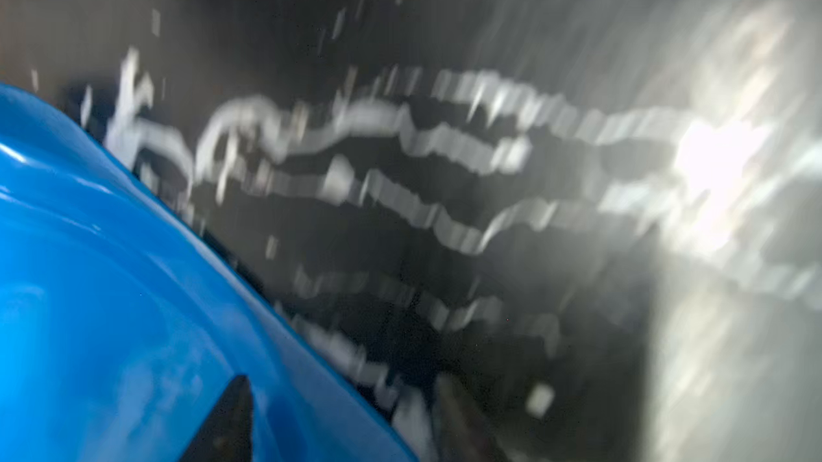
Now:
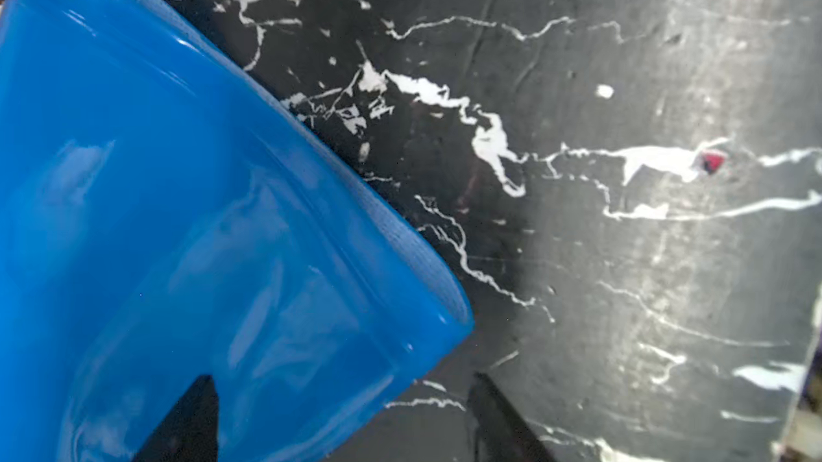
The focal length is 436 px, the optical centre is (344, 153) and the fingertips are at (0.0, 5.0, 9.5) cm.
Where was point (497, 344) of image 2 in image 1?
out of view
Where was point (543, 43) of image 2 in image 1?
[467, 328]
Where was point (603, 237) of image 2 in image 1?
out of view
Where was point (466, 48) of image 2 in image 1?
[381, 313]
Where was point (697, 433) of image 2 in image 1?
out of view
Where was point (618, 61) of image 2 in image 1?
[554, 367]
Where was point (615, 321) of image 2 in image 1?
out of view
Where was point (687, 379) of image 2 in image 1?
out of view
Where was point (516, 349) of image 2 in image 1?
out of view
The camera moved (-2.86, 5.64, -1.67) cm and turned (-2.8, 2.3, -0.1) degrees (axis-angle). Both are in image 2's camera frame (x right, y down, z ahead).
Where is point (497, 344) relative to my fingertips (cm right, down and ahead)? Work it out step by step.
In image 1: out of view, so can't triangulate
Depth ≈ 13.0 cm
Right of the camera ≈ 4.6 cm
Down from the camera ≈ 5.3 cm
Offset = (right, down, depth) - fingertips = (4.6, 5.3, 13.0) - (0.0, 5.0, 9.5) = (4.6, 0.3, 3.5) cm
Would closing now pinch that exact spot? no
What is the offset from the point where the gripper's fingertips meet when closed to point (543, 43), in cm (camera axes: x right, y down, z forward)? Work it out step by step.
In image 1: (467, 328)
Lens distortion: small
Corrected for the turn = (467, 328) rotated by (2.8, -2.3, 0.1) degrees = (446, 302)
Disparity in y = 302 - 43 = 259 px
Pixels from centre = 302 - 153 = 149 px
Depth = (focal length · move down - pixels from centre · move ahead) / disparity = (436 · 5.64 - 149 · (-1.67)) / 259 = (2459.04 - (-248.83)) / 259 = 2707.87 / 259 = 10.5 cm
Right of the camera = (x - centre x) · depth / focal length = (543 - 344) · 10.5 / 436 = 4.8 cm
Down from the camera = (y - centre y) · depth / focal length = (43 - 153) · 10.5 / 436 = -2.6 cm
Offset = (right, down, depth) - fingertips = (4.8, -2.6, 10.5) - (0.0, 5.0, 9.5) = (4.8, -7.6, 1.0) cm
Would closing now pinch that exact spot? no
